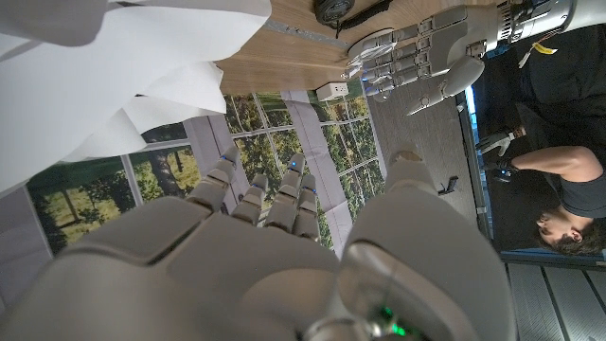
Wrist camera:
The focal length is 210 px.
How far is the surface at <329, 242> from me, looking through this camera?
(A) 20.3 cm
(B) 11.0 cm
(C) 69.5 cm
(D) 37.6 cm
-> (C)
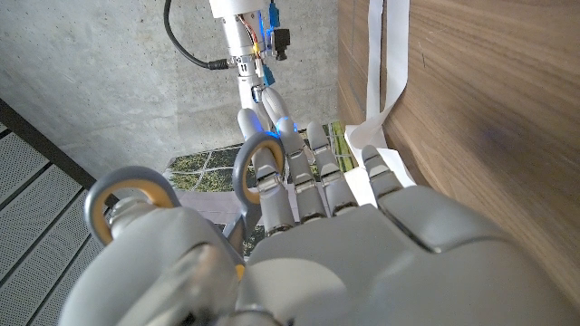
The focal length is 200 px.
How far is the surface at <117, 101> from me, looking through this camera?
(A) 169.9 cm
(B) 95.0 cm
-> (B)
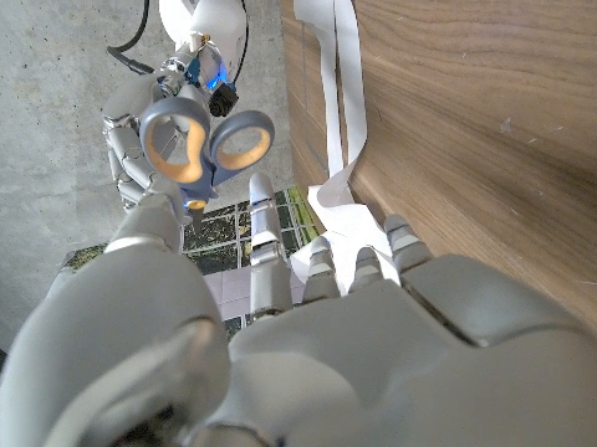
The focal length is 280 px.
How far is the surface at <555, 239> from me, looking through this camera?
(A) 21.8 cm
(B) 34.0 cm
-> (A)
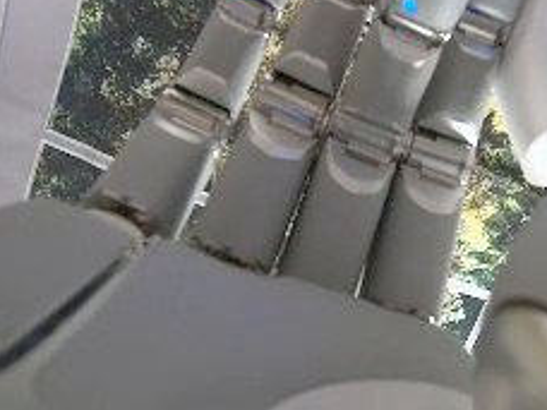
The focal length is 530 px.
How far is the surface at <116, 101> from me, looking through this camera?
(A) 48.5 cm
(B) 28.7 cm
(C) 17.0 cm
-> (A)
